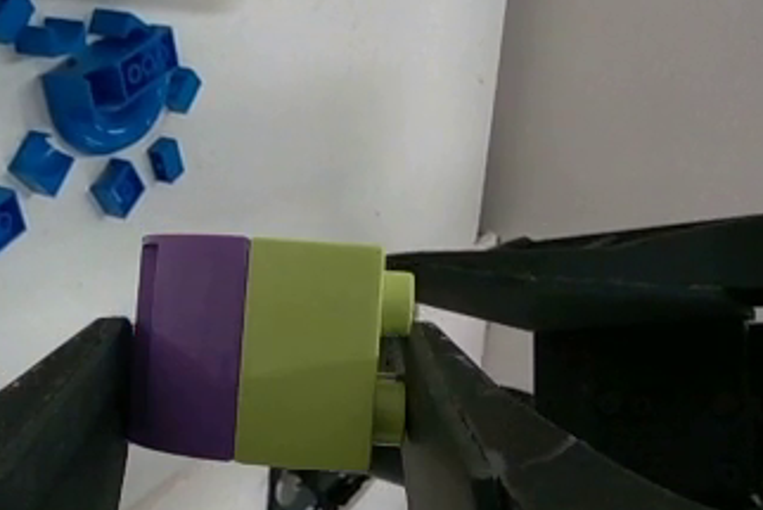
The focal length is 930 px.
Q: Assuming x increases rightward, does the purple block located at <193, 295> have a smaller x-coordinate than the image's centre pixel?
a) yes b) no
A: a) yes
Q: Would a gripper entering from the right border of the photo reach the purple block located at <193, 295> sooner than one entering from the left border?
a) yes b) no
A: b) no
